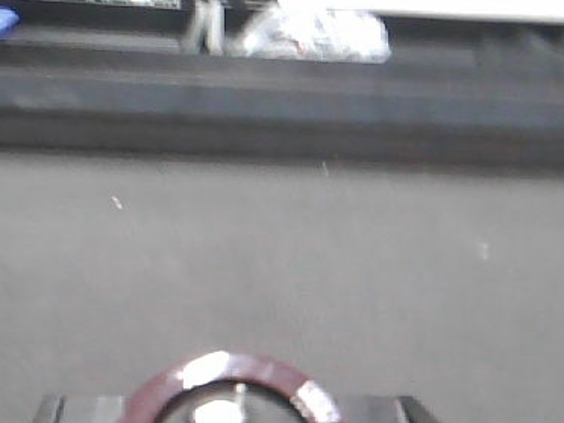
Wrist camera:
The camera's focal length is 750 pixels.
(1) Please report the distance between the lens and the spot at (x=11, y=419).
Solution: Maybe 38.7 centimeters.
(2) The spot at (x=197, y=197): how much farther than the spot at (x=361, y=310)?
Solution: Roughly 14.0 centimeters farther from the camera.
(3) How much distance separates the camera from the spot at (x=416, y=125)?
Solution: Estimated at 74.4 centimeters.
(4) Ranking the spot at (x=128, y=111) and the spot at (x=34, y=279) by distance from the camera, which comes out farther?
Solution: the spot at (x=128, y=111)
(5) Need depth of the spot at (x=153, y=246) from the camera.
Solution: Close to 57.3 centimeters.
